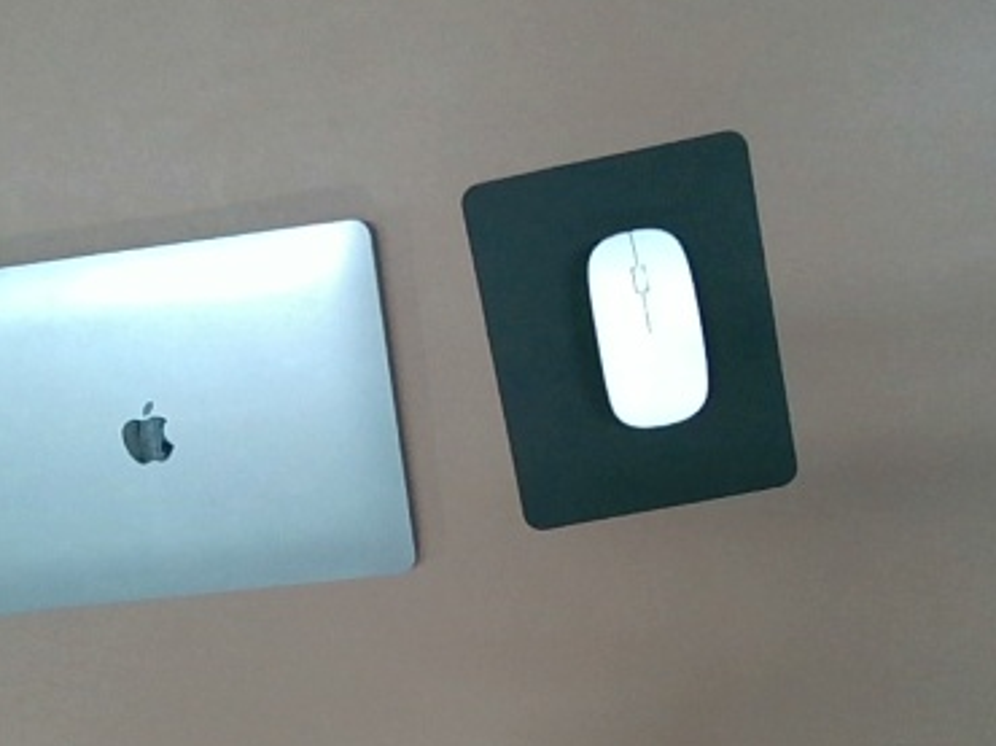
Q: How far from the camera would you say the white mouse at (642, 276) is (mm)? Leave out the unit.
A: 579
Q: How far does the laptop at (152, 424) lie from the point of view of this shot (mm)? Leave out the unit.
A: 629
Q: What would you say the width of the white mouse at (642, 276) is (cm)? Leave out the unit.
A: 5.7
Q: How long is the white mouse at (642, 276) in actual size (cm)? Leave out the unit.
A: 11.1
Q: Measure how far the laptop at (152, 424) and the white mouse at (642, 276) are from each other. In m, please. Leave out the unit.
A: 0.302
